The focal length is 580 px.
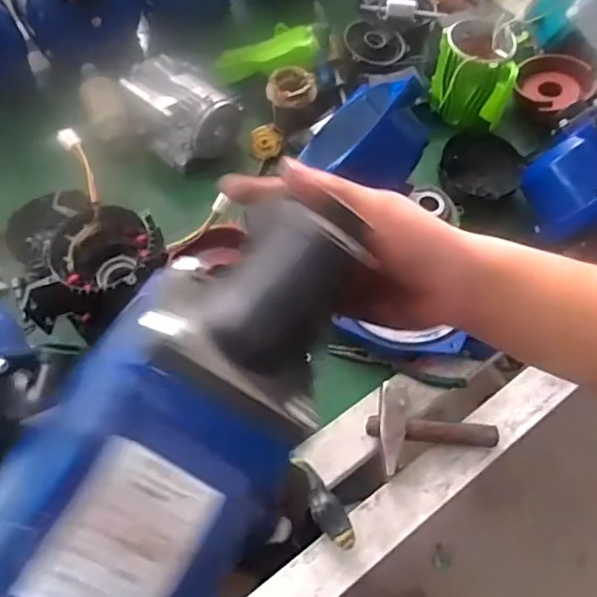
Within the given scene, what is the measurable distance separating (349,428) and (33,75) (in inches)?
34.39

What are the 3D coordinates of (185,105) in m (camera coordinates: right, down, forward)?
(-0.179, -0.307, 0.909)

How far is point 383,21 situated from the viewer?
1.09m

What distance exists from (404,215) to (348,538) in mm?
511

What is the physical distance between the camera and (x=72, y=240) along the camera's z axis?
0.76 m

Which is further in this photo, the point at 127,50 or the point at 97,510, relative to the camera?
the point at 127,50

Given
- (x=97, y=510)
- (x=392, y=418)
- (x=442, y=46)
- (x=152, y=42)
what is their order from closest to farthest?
1. (x=97, y=510)
2. (x=392, y=418)
3. (x=442, y=46)
4. (x=152, y=42)

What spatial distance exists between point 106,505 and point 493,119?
3.116 feet

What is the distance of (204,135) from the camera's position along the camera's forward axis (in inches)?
36.94

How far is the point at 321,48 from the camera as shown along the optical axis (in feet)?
3.35

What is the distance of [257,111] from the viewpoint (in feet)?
3.50

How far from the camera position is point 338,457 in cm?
79.1

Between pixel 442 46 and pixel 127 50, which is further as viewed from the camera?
pixel 127 50

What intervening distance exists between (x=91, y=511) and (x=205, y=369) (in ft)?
0.24

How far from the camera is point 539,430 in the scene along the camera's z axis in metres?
1.54

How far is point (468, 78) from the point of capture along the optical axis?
95.4 centimetres

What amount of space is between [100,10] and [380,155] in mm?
591

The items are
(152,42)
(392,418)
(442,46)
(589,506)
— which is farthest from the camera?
(589,506)

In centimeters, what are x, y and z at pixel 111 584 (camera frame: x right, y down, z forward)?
(-7.8, 12.0, 26.7)

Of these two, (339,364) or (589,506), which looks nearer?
(339,364)

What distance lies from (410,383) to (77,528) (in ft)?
1.97

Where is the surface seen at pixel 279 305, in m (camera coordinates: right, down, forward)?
(-0.009, 0.003, 0.301)

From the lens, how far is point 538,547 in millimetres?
1415
